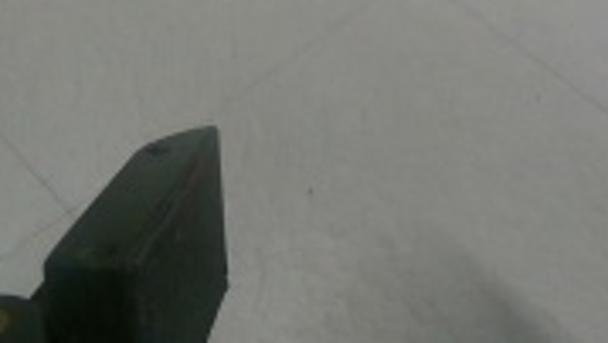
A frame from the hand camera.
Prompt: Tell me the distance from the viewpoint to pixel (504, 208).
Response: 13.7 cm

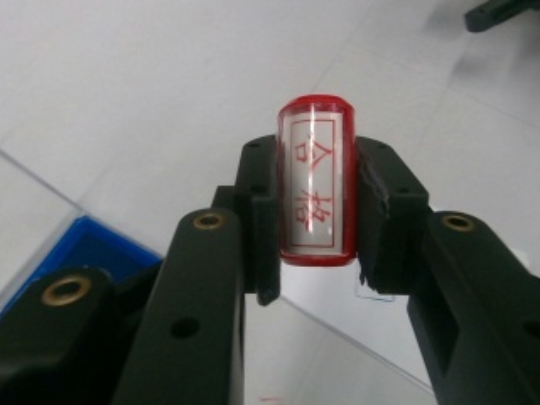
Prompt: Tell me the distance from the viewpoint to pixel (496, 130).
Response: 27.4 cm

